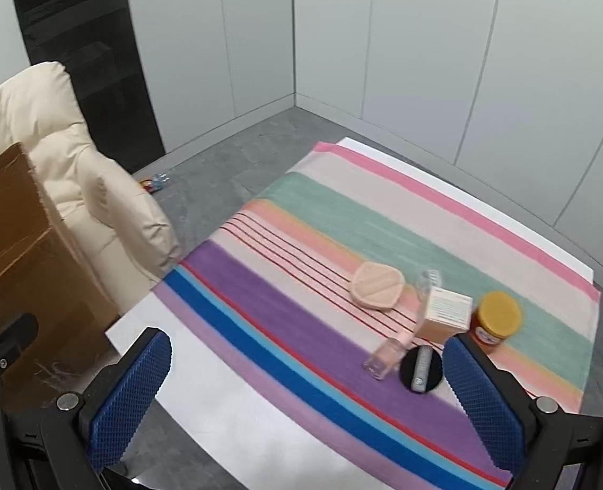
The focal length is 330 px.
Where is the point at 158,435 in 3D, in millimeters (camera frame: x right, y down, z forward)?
(-362, 482, 667)

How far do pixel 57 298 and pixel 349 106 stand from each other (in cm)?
140.8

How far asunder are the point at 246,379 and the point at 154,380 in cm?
26.4

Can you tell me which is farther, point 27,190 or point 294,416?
point 27,190

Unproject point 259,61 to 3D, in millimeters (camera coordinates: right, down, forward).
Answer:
(-193, -835, 1318)

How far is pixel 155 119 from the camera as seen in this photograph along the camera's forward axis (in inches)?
44.46

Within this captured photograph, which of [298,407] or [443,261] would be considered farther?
[443,261]

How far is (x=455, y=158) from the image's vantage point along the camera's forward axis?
116.1 centimetres

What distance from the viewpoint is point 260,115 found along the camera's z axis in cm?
152.9

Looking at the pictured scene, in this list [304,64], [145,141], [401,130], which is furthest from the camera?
[304,64]

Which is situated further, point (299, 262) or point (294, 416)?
point (299, 262)

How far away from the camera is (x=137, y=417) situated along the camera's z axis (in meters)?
0.078

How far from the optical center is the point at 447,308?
32.8cm

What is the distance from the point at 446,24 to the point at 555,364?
1055mm

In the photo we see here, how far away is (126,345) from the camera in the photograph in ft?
1.163

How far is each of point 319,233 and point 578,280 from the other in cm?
44.6

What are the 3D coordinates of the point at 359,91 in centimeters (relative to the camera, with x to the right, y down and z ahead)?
(25.5, -67.1, 130.4)

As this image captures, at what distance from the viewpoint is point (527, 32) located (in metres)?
0.654

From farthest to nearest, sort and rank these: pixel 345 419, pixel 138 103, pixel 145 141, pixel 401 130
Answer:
pixel 401 130
pixel 145 141
pixel 138 103
pixel 345 419

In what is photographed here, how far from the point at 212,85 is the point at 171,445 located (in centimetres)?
130.6

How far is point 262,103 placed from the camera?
4.890 ft

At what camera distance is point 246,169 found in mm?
1303

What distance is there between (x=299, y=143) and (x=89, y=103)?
90.0 centimetres
